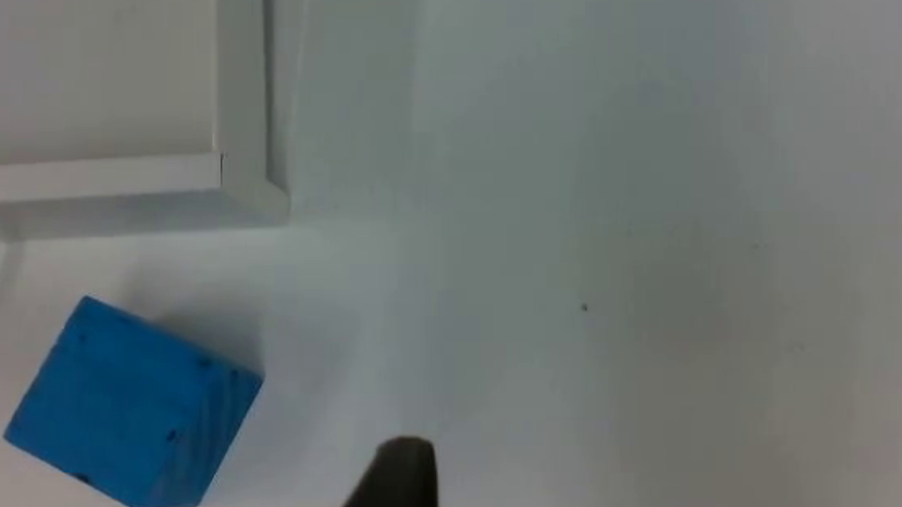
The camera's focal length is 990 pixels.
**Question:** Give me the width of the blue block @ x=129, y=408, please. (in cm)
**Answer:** 6.5

